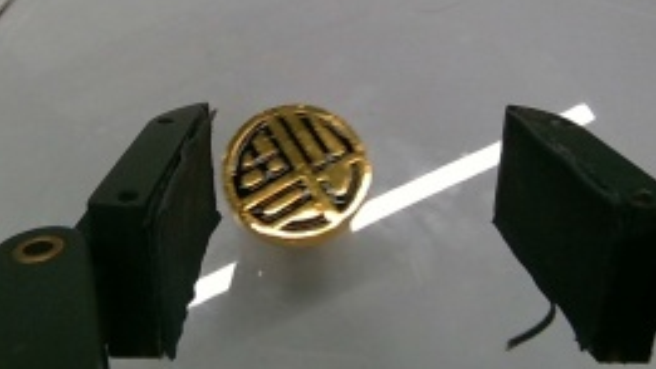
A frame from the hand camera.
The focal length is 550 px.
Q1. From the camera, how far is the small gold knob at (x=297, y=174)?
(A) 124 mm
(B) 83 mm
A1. (A) 124 mm

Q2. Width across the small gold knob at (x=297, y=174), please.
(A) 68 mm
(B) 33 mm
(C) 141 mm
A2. (B) 33 mm

